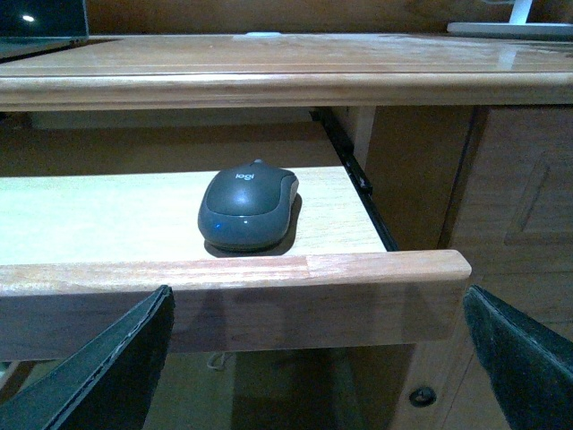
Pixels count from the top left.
To bring the tool in line with the light wooden pull-out tray near (92,239), nudge it left.
Lining my fingers up with the mouse takes a sideways move of 3 centimeters left.
The along-axis distance from the fingertips to the light wooden pull-out tray near (92,239) works out to 12 centimeters.
The camera sees the mouse at a depth of 22 centimeters.
